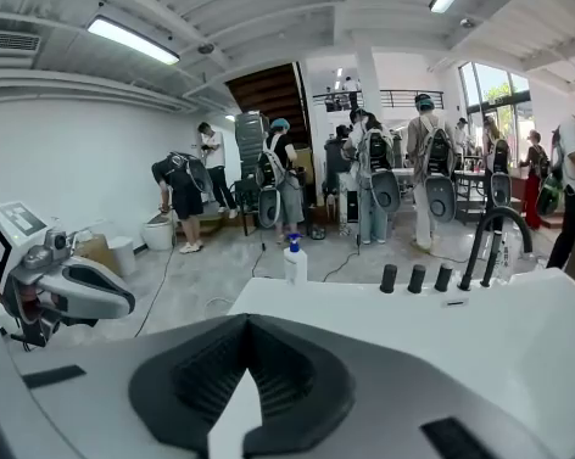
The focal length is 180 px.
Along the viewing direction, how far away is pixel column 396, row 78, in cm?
563.1
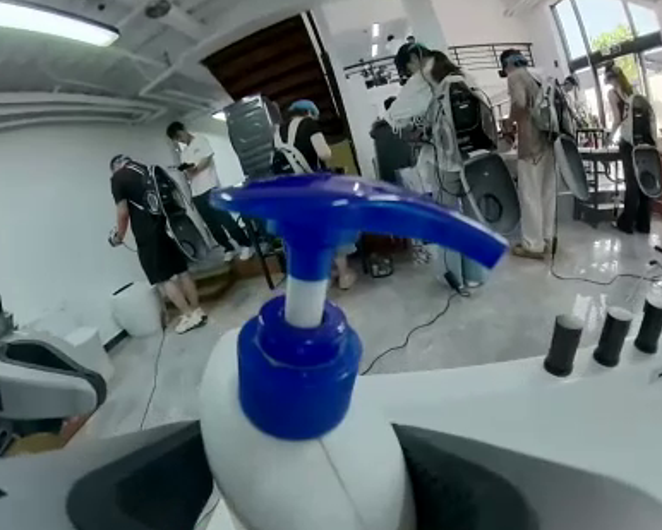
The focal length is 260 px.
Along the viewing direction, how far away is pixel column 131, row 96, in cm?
242.4
